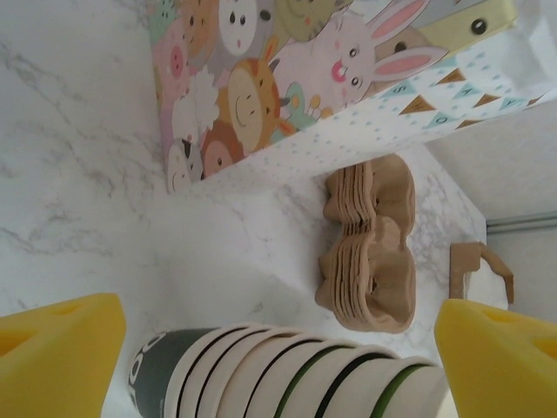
So how far is the spot at pixel (186, 352) from the spot at pixel (379, 306)? (Unit: cm)
Answer:
26.8 centimeters
Does the spot at pixel (186, 352) or the spot at pixel (76, 333) sit farther from the camera?
Answer:
the spot at pixel (186, 352)
Which has more distance from the camera: the spot at pixel (511, 222) or the spot at pixel (313, 171)?
Answer:
the spot at pixel (511, 222)
Looking at this photo, would you say the spot at pixel (287, 94) is nearer to the camera than the spot at pixel (379, 306)? Answer yes or no.
Answer:
yes
Could you work out the distance between the spot at pixel (76, 333) and the spot at pixel (226, 48)? (Unit: cm)
Answer:
20.0 centimeters
